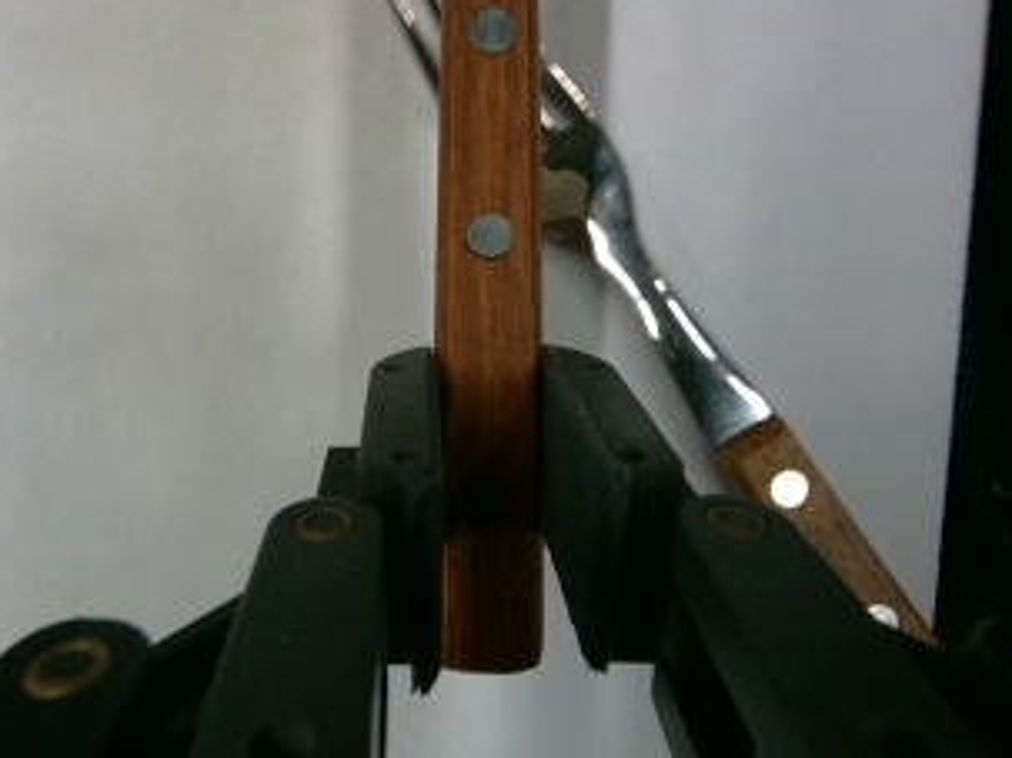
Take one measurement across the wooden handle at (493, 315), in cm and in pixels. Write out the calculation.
Physical size ~ 1.2 cm
Opposite edges: (435, 315), (539, 315)
Apparent size = 539 - 435 = 104 px
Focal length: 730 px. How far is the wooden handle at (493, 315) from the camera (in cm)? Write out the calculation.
Depth = focal length * physical size / apparent size = 730 * 1.2 / 104 = 8.4 cm
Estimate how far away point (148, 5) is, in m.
0.152
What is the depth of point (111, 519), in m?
0.151
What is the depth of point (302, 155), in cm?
14.7
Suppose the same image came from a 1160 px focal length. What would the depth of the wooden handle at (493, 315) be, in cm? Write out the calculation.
Depth = focal length * physical size / apparent size = 1160 * 1.2 / 104 = 13.4 cm
